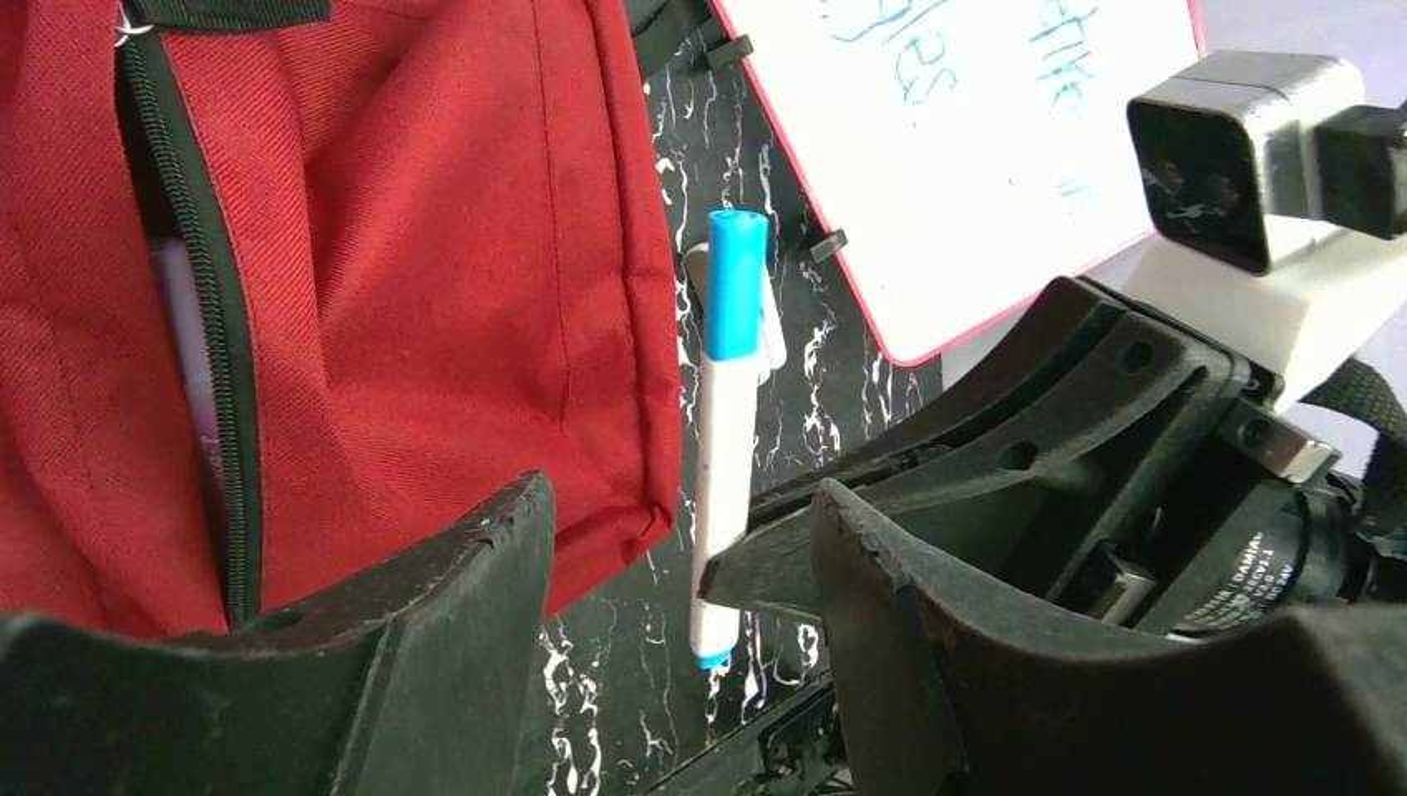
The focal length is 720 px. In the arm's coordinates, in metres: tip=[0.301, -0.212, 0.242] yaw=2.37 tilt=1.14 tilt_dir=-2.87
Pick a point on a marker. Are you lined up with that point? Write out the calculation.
Marker: pixel (727, 431)
Spot straight below the gripper: (402, 465)
Error right in the picture ≈ 0.016 m
Error up in the picture ≈ 0.012 m
Picture right, in the arm's axes = (cos(yaw), sin(yaw)) = (cos(2.37), sin(2.37)) = (-0.717, 0.697)
Picture up, in the arm's axes = (-sin(yaw), cos(yaw)) = (-0.697, -0.717)
Move = error right * picture right + error up * picture up = 0.016 * (-0.717, 0.697) + 0.012 * (-0.697, -0.717) = (-0.020, 0.003) m
Target = tip + move = (0.301, -0.212) + (-0.020, 0.003) = (0.281, -0.209) m
Length of the move = sqrt((-0.020)^2 + 0.003^2) = 0.02022 m
Lined up (within 0.02 m)? 0.02022 >= 0.02, so no
